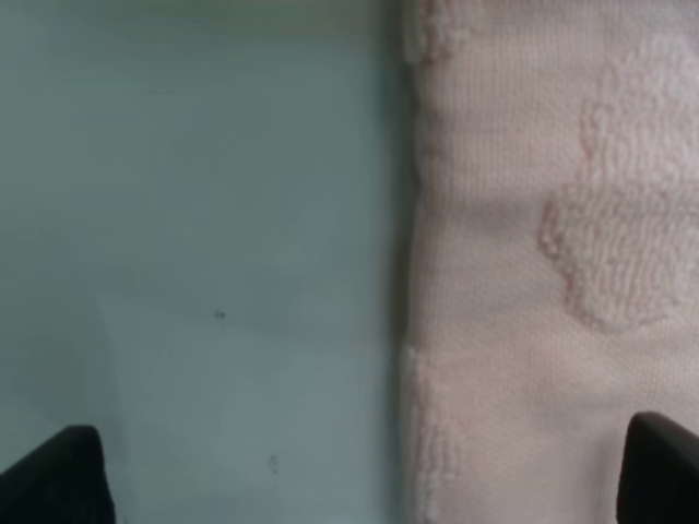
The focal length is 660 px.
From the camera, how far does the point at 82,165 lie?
11.1 cm

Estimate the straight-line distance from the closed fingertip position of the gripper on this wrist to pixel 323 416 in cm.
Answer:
1.3

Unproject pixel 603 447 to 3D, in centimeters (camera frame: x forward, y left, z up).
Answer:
(13.1, -4.9, -3.6)

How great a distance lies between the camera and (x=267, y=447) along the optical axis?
0.132 metres

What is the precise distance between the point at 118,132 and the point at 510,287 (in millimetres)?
71

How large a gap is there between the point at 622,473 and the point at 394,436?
42mm

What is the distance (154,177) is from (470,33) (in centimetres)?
5.6

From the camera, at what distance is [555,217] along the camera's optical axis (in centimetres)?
11.3

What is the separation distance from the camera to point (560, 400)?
0.125 meters

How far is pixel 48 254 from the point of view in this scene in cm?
11.6

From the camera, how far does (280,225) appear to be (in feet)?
0.384

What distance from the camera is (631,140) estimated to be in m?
0.110

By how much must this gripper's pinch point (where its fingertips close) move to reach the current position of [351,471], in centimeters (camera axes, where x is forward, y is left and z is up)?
(1.5, 0.3, -1.2)

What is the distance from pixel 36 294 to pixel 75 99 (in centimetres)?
3.5

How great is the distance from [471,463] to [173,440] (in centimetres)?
5.7

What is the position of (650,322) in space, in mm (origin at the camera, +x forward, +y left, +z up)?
(124, -55, -11)

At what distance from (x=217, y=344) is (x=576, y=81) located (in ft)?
0.252

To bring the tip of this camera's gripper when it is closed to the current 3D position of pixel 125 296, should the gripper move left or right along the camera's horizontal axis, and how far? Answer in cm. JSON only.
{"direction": "left", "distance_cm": 4.3}

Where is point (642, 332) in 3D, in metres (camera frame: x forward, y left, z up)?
(0.124, -0.054, -0.013)

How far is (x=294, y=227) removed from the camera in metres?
0.117

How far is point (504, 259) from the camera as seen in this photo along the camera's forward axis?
0.376 feet
